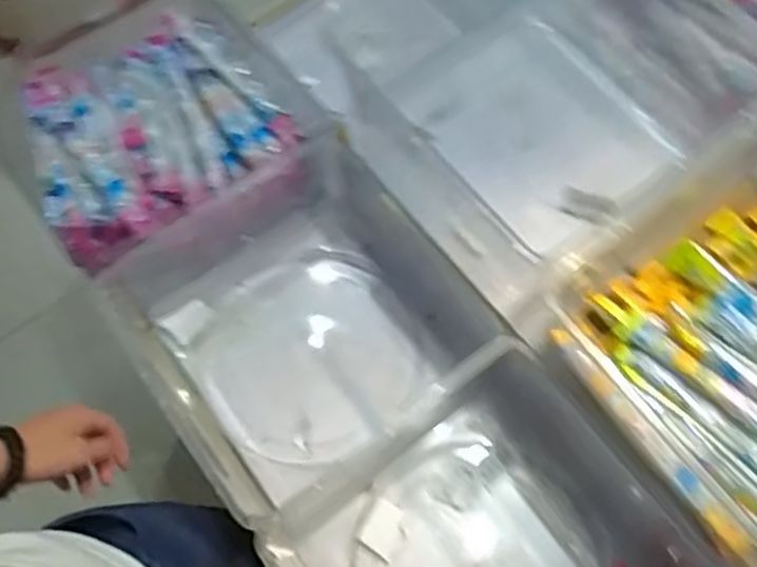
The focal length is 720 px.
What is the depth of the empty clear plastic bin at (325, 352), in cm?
77.8
